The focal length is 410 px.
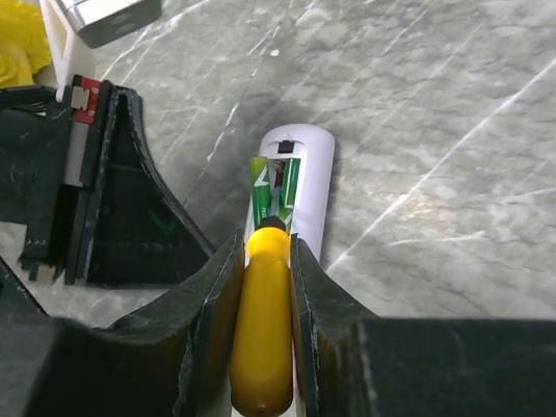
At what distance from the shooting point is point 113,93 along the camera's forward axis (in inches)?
7.32

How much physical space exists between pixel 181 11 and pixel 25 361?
365 mm

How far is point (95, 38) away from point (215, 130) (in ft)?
0.355

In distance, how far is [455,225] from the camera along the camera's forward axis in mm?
194

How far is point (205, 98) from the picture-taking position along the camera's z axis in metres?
0.302

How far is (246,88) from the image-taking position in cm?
28.3

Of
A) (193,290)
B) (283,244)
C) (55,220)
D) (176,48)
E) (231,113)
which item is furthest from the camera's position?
(176,48)

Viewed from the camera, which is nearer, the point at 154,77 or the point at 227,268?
the point at 227,268

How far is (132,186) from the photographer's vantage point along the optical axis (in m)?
0.198

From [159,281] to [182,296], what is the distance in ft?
0.428

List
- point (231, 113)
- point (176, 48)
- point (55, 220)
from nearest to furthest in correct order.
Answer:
1. point (55, 220)
2. point (231, 113)
3. point (176, 48)

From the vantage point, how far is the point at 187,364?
0.235ft

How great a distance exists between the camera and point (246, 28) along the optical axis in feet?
0.980

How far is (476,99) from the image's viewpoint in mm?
203

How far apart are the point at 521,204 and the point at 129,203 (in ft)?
0.600

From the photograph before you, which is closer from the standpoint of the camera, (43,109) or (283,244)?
(283,244)

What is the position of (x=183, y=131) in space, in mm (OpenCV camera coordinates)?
(-70, -57, 304)

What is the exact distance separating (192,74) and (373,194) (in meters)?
0.181

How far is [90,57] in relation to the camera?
0.624 ft

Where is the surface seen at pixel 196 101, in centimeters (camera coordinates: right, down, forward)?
(-6.1, -8.0, 30.5)

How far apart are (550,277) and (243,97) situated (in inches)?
8.17

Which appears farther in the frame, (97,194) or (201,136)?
(201,136)

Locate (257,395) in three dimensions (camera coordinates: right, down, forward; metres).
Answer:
(-0.005, 0.044, 0.097)
